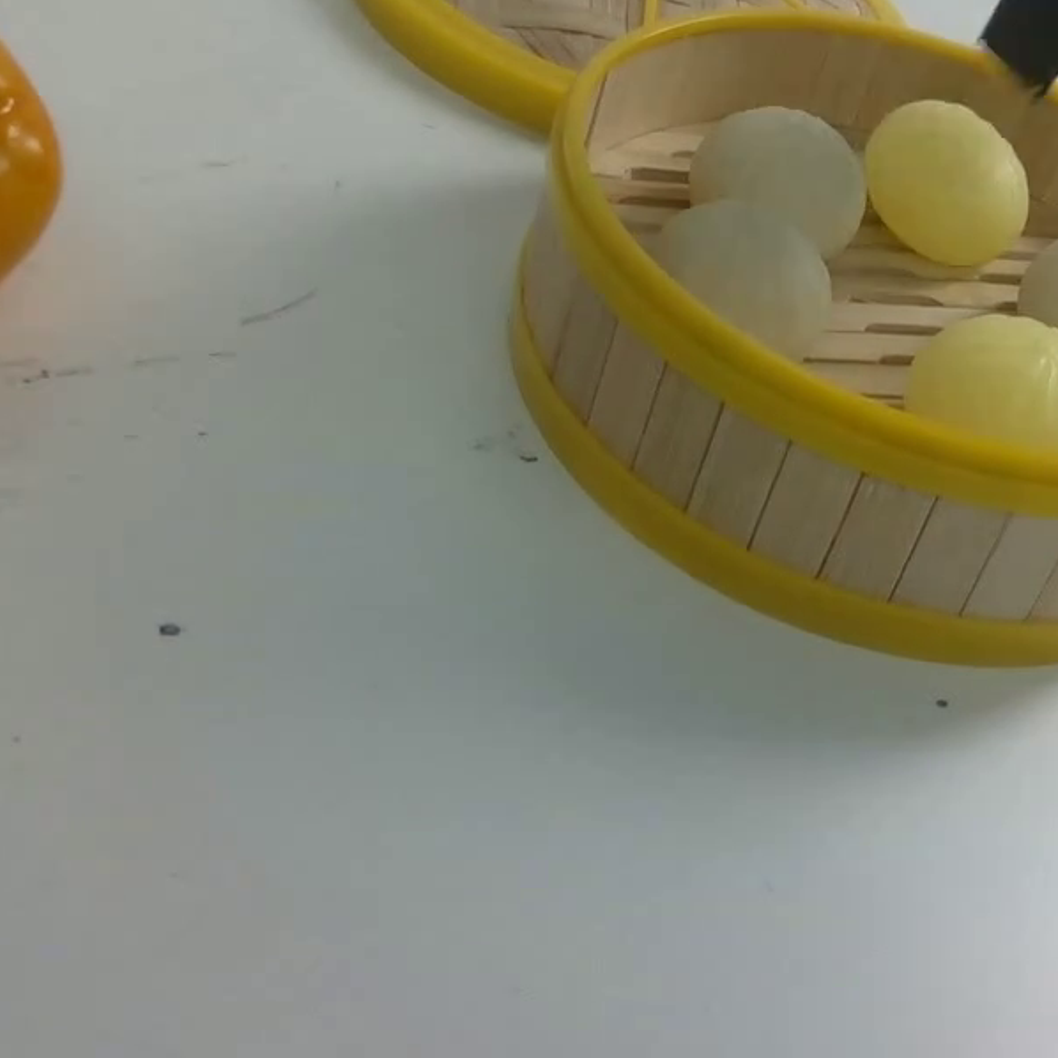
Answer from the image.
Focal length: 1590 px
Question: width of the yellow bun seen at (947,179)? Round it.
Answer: 6 cm.

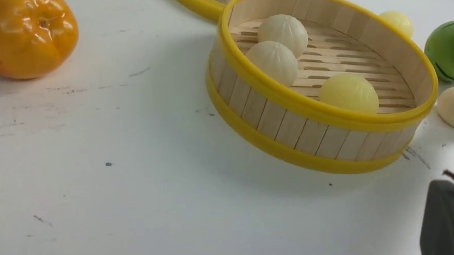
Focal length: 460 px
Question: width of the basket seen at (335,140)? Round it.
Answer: 19 cm.

